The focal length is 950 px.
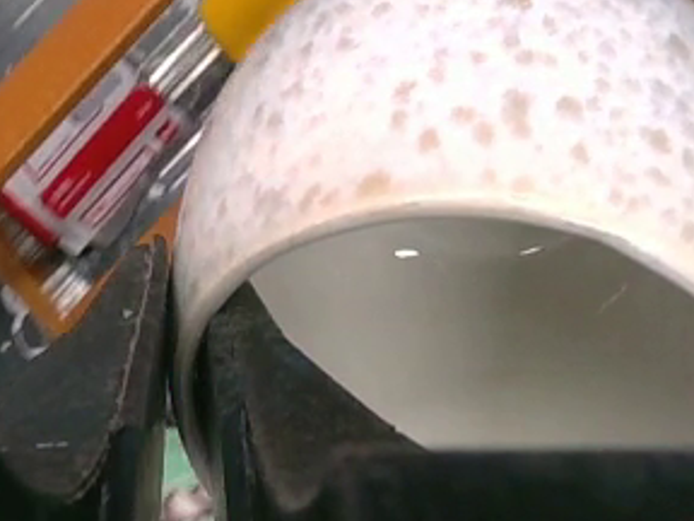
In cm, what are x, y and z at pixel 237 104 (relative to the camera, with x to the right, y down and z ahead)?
(-1.6, -2.3, 13.6)

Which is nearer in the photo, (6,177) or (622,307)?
(622,307)

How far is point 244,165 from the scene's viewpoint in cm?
12.4

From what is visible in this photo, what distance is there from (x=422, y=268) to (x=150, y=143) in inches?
9.20

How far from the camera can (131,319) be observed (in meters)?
0.107

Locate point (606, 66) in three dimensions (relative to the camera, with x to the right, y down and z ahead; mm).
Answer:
(31, -23, 117)

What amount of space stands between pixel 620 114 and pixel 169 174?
318 mm

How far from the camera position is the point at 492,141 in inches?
4.29

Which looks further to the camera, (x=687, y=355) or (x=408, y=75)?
(x=687, y=355)

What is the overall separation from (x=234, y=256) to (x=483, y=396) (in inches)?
2.85

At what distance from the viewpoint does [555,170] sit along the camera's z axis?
107 mm

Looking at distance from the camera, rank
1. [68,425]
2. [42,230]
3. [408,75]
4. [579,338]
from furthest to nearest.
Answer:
[42,230], [579,338], [408,75], [68,425]

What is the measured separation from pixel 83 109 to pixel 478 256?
0.253m

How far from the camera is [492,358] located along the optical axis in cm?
17.5

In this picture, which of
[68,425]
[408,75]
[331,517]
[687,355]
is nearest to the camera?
[331,517]

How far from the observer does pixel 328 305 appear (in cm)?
16.7

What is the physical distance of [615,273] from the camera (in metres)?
0.167

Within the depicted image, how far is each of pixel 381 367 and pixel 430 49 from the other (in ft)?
0.226

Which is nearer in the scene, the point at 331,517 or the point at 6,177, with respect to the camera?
the point at 331,517

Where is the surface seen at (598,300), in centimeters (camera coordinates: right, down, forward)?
(4.2, 0.6, 17.0)

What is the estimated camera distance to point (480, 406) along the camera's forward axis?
17.3 cm

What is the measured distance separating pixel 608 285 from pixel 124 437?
0.112 metres

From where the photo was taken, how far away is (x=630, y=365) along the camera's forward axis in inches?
6.39
